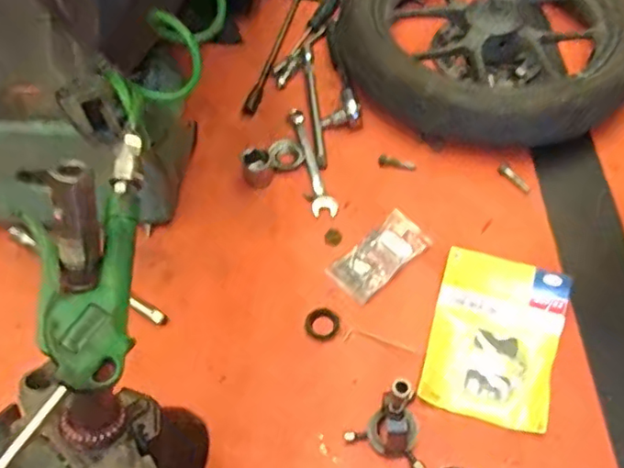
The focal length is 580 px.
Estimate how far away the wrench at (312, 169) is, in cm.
82.3
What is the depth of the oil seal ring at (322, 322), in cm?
68.5
